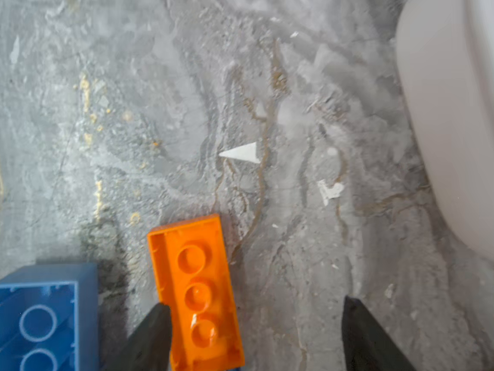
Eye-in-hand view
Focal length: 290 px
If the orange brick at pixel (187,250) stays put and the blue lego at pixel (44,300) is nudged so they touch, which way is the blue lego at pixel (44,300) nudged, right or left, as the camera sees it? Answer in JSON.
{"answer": "right"}
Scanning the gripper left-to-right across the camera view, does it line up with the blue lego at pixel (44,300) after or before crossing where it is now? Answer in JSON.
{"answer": "before"}
